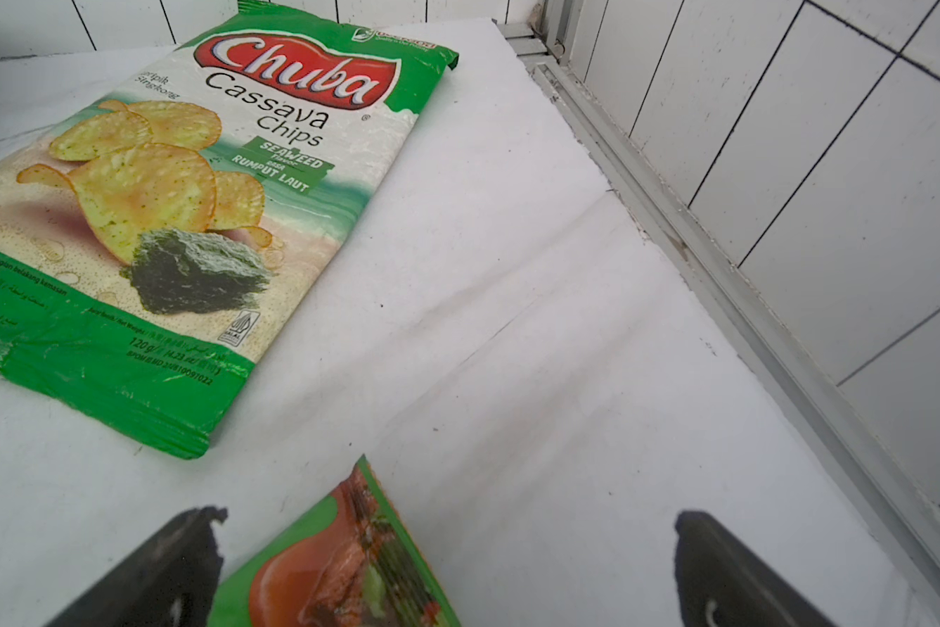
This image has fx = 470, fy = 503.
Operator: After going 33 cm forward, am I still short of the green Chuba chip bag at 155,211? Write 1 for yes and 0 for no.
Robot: 0
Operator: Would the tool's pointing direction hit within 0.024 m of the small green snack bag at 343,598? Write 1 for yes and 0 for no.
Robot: 0
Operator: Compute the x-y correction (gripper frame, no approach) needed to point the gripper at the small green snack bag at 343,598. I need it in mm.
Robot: 30 mm left, 45 mm down
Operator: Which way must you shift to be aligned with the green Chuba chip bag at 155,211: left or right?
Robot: Left
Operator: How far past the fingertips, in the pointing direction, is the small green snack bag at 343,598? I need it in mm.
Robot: 15 mm
